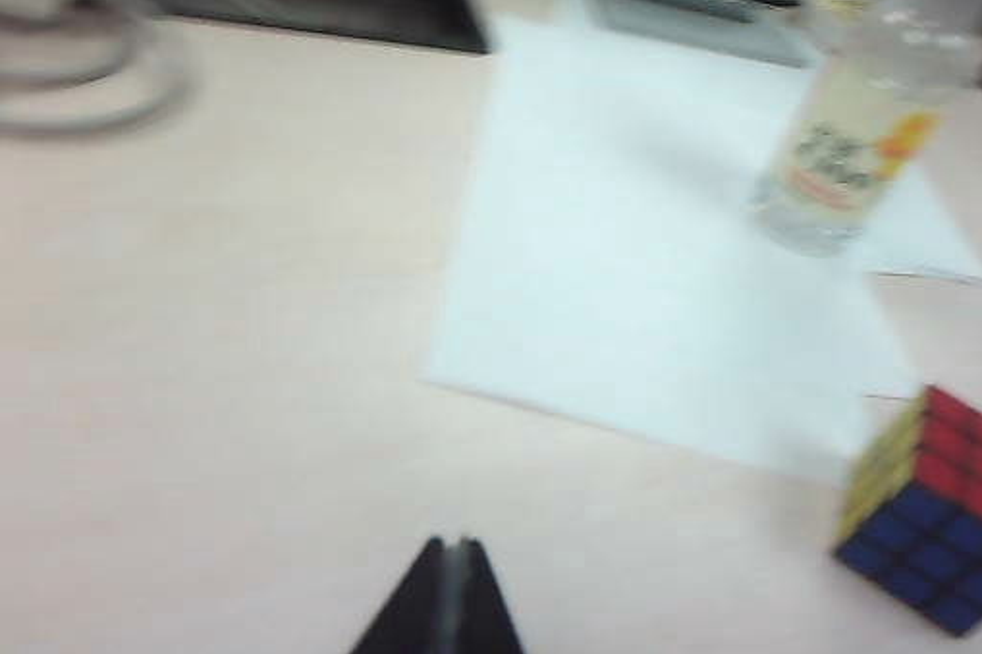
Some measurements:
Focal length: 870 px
**Question:** Under 400 millimeters from my fingertips to the cube? True or false?
**Answer:** true

**Question:** In the left-right direction, how far is the bottle from the fingers? Use millimeters.
**Answer:** right 174 millimeters

**Question:** By how much should the gripper move forward to bring its tips level with the bottle? Use millimeters.
**Answer:** approx. 352 millimeters

